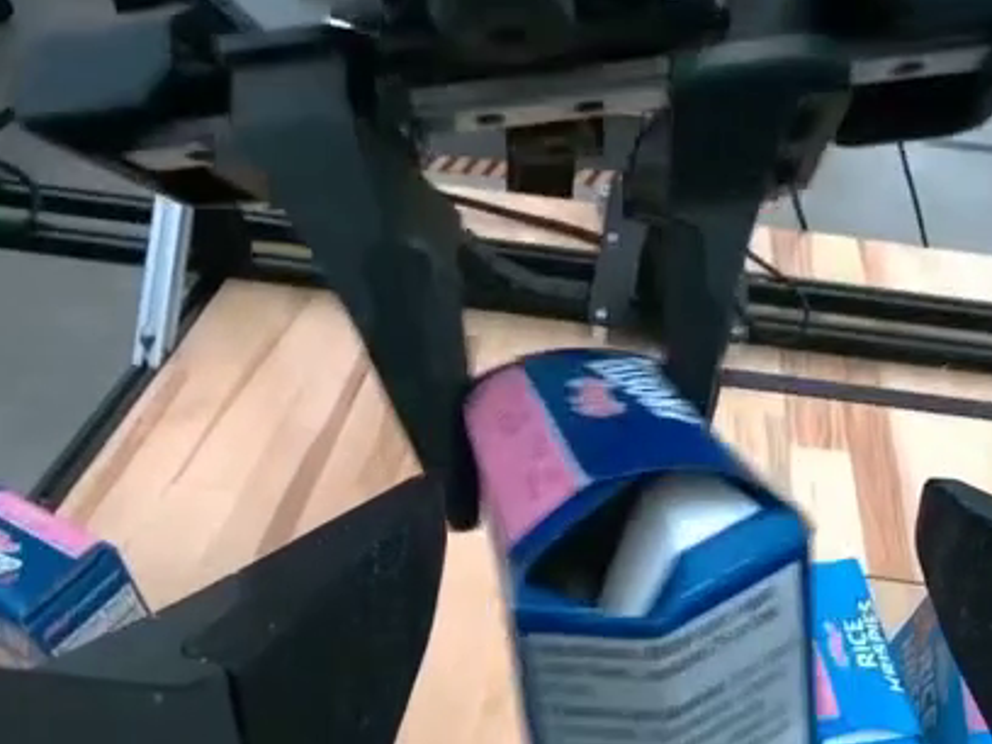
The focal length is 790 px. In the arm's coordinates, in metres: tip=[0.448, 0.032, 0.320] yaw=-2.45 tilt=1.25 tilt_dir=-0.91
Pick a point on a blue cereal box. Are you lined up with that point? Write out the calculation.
Blue cereal box: at (640, 575)
Spot straight below the gripper: (685, 512)
Offset right in the image ≈ -0.007 m
Offset up in the image ≈ -0.015 m
Image right, in the arm's axes = (cos(yaw), sin(yaw)) = (cos(-2.45), sin(-2.45)) = (-0.770, -0.638)
Image up, in the arm's axes = (-sin(yaw), cos(yaw)) = (0.638, -0.770)
Move = offset right × image right + offset up × image up = -0.007 × (-0.770, -0.638) + (-0.015) × (0.638, -0.770) = (-0.004, 0.016) m
Goal = tip + move = (0.448, 0.032) + (-0.004, 0.016) = (0.444, 0.048) m
Length of the move = √((-0.004)² + 0.016²) = 0.016 m
Lined up (within 0.02 m)? 0.016 < 0.02, so yes
